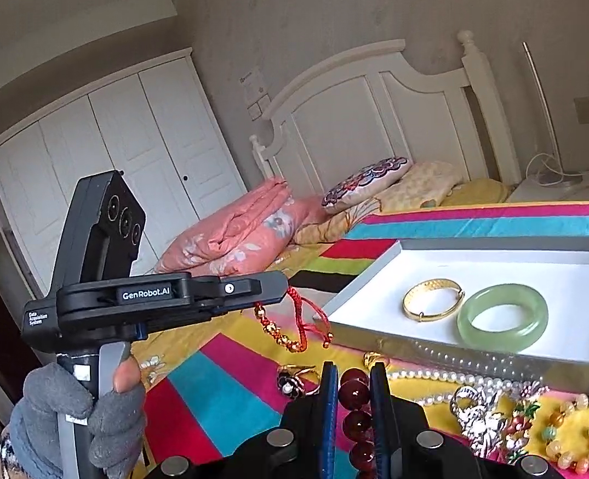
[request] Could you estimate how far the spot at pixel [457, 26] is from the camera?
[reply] about 36.6 inches
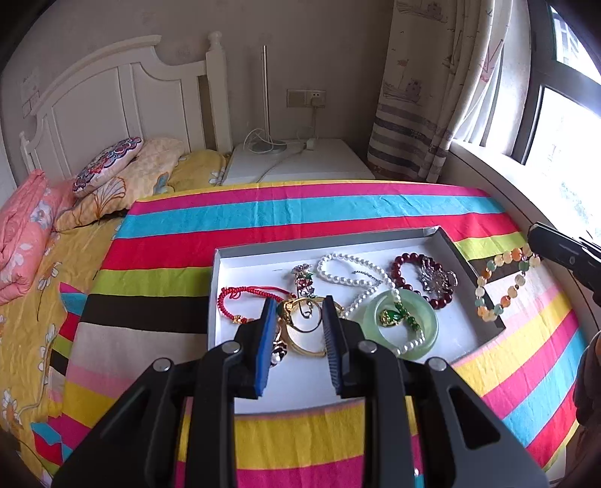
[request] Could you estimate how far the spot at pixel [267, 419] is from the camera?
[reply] about 5.8 inches
